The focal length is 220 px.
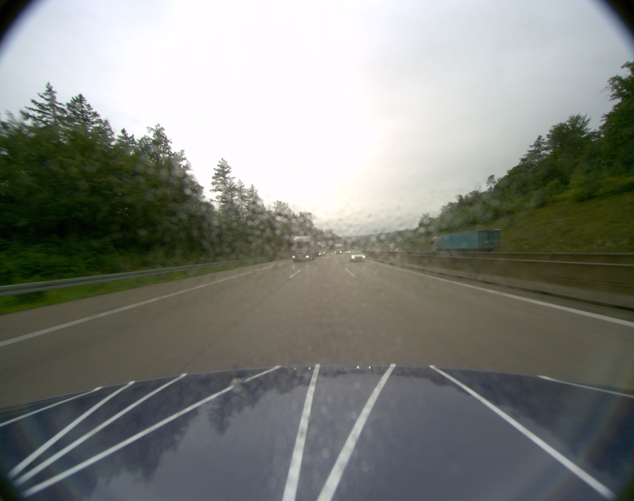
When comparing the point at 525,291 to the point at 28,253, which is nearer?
the point at 525,291

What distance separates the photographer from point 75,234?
1416cm

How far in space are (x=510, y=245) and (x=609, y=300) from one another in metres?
25.6

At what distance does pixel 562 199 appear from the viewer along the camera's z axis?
129ft

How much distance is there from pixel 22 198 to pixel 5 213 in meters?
1.23

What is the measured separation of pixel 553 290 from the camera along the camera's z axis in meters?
6.64

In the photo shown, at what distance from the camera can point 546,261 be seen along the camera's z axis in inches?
382

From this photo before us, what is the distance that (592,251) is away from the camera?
2482 centimetres

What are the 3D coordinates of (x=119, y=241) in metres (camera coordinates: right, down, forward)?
(-17.42, -0.97, 19.54)

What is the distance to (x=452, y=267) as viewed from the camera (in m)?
12.0

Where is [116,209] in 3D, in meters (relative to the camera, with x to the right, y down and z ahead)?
(-14.56, -3.12, 16.02)

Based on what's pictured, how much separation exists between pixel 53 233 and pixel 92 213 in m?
2.67

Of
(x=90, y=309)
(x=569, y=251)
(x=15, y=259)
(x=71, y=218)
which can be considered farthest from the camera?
(x=569, y=251)

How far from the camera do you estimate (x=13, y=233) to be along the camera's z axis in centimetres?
1103

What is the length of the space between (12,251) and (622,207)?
54.4 metres

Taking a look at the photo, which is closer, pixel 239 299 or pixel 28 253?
pixel 239 299

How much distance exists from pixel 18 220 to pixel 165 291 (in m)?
7.98

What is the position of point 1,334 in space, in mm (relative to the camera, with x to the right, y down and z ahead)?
(-7172, 1833, 5045)

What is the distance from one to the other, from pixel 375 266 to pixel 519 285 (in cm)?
1391

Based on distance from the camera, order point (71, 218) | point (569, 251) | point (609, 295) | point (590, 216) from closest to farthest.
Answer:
point (609, 295), point (71, 218), point (569, 251), point (590, 216)

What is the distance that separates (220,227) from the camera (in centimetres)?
2887

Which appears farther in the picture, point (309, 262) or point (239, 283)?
point (309, 262)

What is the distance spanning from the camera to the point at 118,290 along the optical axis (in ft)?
34.3
